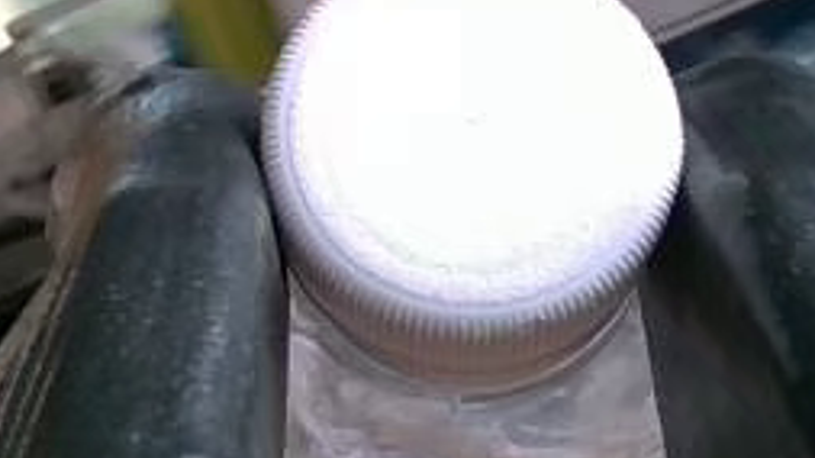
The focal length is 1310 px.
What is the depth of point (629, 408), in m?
0.11
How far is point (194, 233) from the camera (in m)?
0.07
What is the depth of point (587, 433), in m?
0.11
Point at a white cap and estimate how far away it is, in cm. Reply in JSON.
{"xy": [475, 140], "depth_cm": 8.7}
